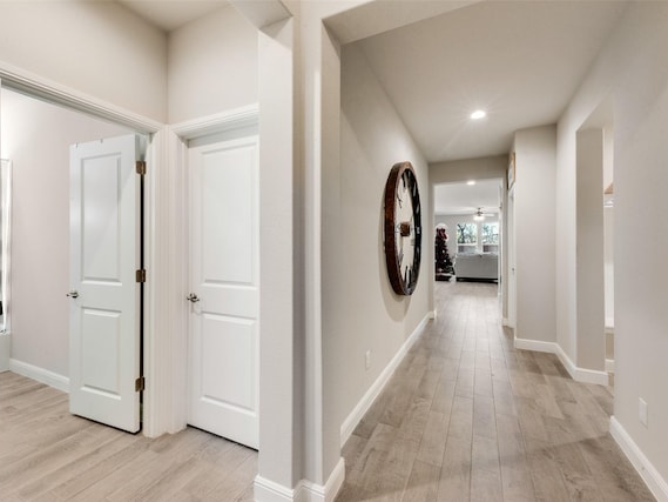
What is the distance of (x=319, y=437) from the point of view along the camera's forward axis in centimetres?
136

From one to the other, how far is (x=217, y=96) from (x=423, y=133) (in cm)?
260

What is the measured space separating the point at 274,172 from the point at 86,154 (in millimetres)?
1748

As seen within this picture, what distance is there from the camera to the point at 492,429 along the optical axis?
6.52 ft

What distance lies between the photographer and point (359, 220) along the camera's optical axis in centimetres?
219

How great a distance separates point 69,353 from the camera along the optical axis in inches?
93.8

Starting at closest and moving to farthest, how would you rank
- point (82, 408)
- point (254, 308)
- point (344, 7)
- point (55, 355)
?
point (344, 7), point (254, 308), point (82, 408), point (55, 355)

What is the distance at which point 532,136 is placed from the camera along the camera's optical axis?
3.47 meters

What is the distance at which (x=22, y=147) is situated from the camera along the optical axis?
2877mm

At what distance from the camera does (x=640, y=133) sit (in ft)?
5.16

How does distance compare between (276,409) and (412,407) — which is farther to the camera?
(412,407)

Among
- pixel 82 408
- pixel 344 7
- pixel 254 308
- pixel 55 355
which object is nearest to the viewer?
pixel 344 7

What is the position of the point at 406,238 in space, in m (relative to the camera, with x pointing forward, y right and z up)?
(3.31, 0.80, 0.14)

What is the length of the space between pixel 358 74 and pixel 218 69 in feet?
3.07

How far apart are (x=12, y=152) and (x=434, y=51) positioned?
153 inches

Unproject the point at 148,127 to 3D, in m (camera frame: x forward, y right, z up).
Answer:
(1.92, -1.15, 0.77)

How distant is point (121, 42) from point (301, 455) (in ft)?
7.99

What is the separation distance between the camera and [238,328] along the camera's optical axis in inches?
74.5

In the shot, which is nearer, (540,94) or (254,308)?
(254,308)

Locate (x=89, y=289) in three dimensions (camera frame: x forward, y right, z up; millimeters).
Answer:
(2173, -1720, -274)

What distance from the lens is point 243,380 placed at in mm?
1876

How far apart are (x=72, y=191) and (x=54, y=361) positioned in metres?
1.57

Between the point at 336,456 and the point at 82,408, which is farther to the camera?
the point at 82,408
